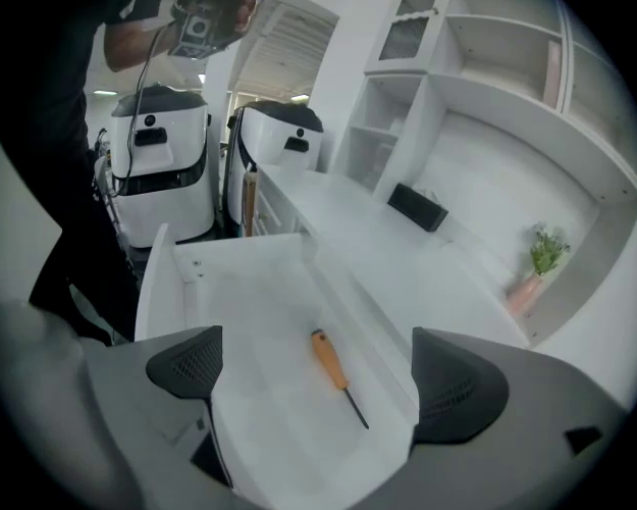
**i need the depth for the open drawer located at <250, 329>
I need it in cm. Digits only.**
22.5

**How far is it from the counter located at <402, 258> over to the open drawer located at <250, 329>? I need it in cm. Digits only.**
30.3

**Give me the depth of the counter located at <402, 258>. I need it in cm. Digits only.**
28.1

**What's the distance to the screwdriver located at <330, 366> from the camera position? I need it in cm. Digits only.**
20.5

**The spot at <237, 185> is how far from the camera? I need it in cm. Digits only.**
90.2

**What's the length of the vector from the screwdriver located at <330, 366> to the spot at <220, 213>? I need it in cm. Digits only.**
160.1

